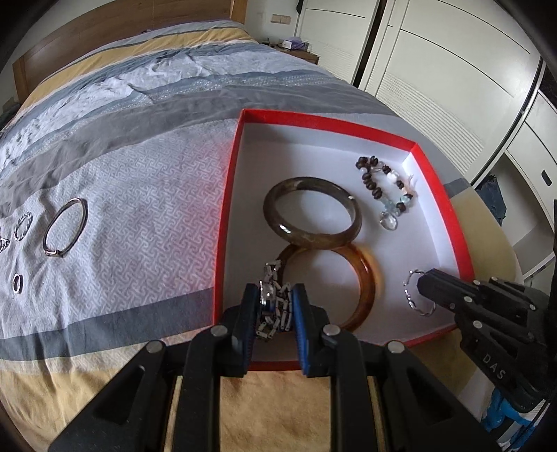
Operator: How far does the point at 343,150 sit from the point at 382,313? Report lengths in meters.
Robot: About 0.173 m, straight-line.
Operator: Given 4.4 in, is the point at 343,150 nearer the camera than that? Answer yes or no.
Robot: No.
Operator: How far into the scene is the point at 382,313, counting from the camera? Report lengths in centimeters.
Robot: Around 14.0 cm.
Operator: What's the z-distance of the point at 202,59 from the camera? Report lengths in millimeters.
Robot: The camera is 472 mm from the point at 202,59.
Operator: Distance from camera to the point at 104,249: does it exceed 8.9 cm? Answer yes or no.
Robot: Yes.
